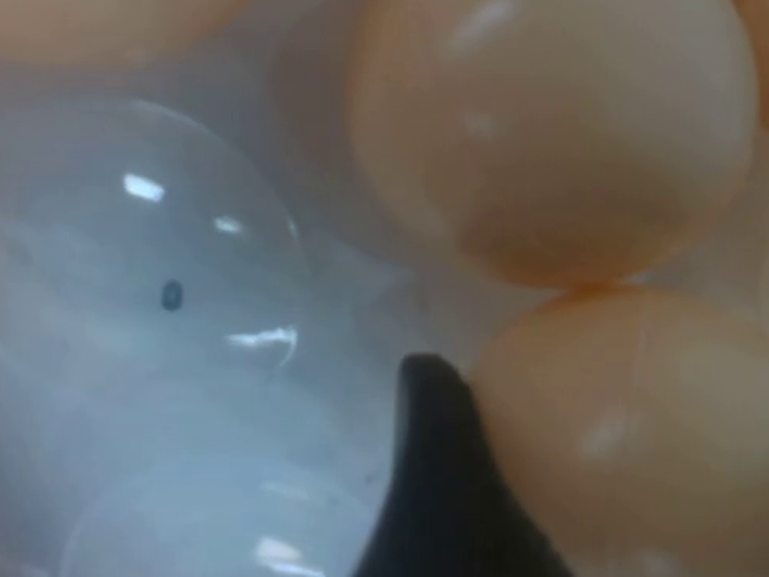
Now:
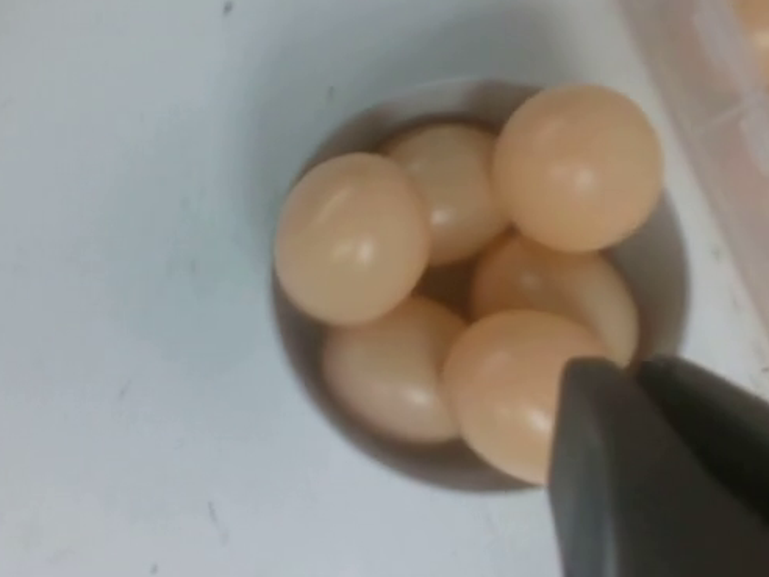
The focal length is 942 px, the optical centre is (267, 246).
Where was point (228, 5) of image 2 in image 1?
out of view
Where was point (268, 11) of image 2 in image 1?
out of view
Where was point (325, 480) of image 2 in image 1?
out of view
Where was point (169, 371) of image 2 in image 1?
out of view
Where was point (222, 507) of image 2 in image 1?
out of view
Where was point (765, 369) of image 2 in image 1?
out of view
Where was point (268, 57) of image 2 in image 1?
out of view
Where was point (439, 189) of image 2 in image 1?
out of view
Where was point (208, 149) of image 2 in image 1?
out of view
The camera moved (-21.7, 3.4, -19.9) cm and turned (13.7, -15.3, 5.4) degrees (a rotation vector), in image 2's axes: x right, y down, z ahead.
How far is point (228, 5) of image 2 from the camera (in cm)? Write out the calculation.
Same point in image 1: out of view, so can't triangulate
Estimated depth ≈ 34.7 cm
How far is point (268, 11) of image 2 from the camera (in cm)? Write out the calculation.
Same point in image 1: out of view, so can't triangulate
Estimated depth ≈ 34.5 cm
